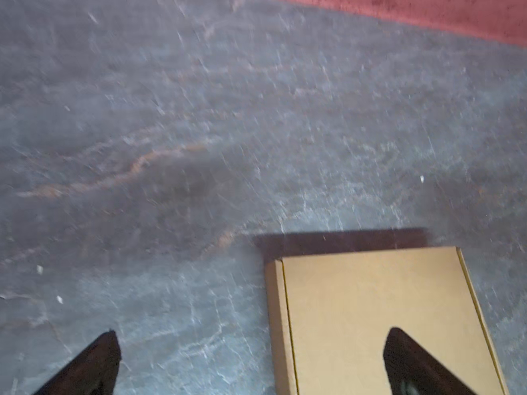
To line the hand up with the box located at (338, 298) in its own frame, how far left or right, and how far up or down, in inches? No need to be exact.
Right by 3 inches, down by 4 inches.
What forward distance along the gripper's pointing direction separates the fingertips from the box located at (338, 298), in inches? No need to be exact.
~4 inches.
